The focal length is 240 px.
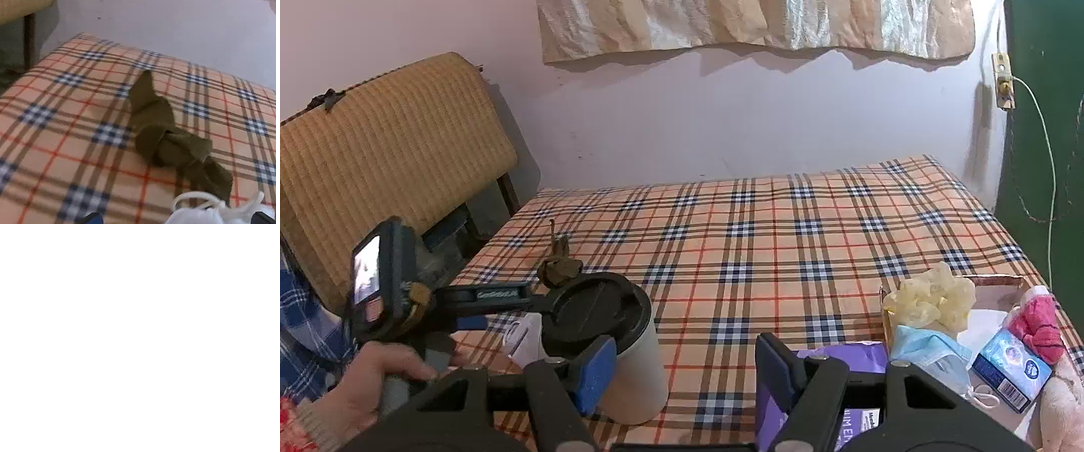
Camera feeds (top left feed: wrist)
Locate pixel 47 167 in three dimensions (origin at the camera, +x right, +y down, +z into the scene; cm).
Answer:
(-9.1, 5.1, 22.5)

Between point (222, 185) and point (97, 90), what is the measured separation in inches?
8.68

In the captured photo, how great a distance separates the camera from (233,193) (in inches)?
9.11

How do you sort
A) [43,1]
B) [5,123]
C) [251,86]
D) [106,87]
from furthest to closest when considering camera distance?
1. [43,1]
2. [251,86]
3. [106,87]
4. [5,123]

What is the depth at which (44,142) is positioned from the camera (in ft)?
0.83

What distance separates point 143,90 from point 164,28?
681 millimetres

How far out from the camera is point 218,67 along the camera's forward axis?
0.93 m

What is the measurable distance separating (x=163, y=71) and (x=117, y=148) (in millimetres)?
217

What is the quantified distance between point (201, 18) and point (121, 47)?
47.5cm

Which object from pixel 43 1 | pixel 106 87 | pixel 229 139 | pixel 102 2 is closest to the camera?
pixel 229 139

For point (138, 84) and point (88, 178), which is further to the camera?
point (138, 84)

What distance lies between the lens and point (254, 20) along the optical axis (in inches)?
31.41

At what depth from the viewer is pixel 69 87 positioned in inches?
13.69

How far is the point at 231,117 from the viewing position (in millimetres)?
353

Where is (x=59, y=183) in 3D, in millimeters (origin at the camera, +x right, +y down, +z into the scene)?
(-75, 63, 214)

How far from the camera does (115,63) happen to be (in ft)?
1.40

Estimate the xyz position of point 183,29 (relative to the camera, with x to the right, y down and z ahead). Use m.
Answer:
(0.161, -0.321, 0.890)

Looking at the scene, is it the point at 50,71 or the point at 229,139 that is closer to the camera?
the point at 229,139

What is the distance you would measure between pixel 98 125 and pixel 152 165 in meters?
0.08

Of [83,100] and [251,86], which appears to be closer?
[83,100]

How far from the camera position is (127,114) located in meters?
0.31

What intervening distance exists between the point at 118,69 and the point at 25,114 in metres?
0.18

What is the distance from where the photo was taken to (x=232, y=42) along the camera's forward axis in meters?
0.86
